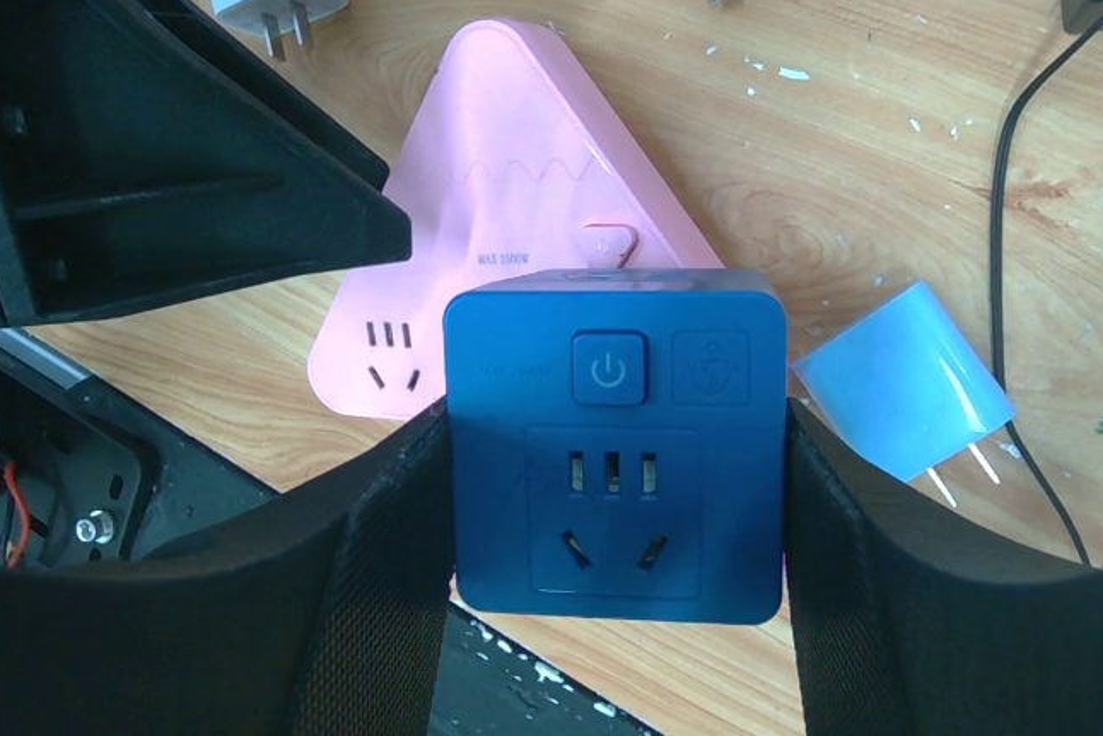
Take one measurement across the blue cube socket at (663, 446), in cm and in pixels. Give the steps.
Actual size: about 5.7 cm
Endpoints: (453, 446), (782, 446)
Size in pixels = 782 - 453 = 329 px
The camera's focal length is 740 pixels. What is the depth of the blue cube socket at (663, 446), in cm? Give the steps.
Depth = focal length * actual size / size in pixels = 740 * 5.7 / 329 = 12.8 cm
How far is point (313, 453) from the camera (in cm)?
27.7
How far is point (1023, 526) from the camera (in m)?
0.208
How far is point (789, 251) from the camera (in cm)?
22.1
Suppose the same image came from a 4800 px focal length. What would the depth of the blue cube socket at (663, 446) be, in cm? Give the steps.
Depth = focal length * actual size / size in pixels = 4800 * 5.7 / 329 = 83.2 cm
